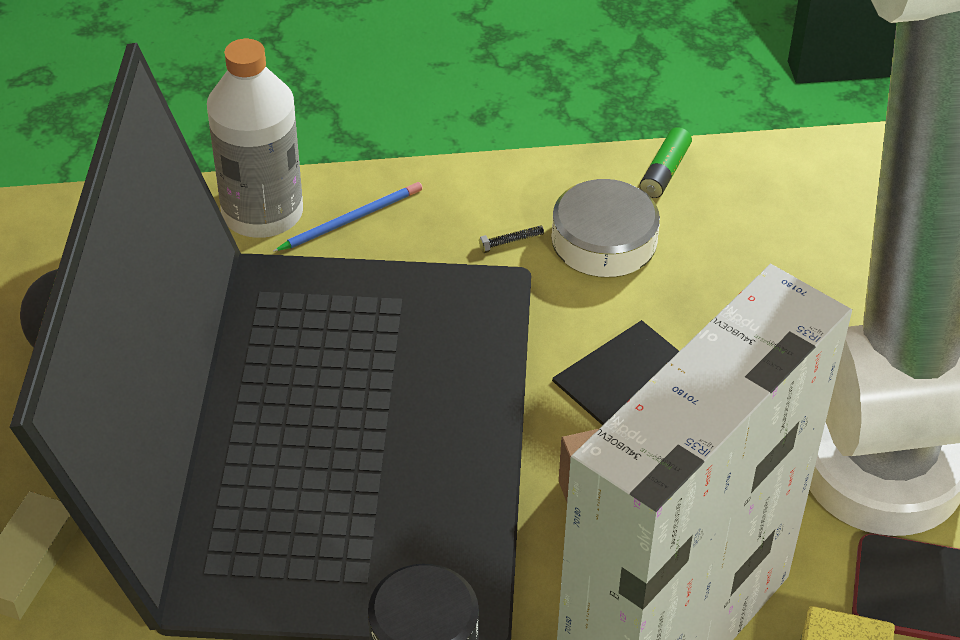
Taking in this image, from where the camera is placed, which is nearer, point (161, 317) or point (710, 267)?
point (161, 317)

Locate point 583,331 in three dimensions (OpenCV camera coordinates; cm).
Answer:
(8.0, 0.9, 137.5)

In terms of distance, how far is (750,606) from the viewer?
117.9 cm

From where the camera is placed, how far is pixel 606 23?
2.676 metres

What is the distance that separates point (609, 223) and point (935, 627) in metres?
0.409

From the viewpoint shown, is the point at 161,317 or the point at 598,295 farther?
the point at 598,295

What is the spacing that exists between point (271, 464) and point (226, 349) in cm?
11.8

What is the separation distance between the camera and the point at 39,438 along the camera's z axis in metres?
1.046

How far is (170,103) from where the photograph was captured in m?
2.543

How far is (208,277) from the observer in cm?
133.9

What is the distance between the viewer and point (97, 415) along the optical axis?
1.124 metres

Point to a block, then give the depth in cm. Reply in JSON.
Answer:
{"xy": [31, 550], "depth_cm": 120.5}

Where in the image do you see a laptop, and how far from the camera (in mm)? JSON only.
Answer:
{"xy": [268, 405], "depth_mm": 1306}

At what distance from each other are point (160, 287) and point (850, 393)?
479 mm

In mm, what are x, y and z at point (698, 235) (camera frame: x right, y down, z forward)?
(177, -69, 1447)

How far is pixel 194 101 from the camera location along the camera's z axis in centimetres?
254.6

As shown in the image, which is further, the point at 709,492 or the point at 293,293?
the point at 293,293

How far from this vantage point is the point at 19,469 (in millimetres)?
1279

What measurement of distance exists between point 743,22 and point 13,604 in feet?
5.826
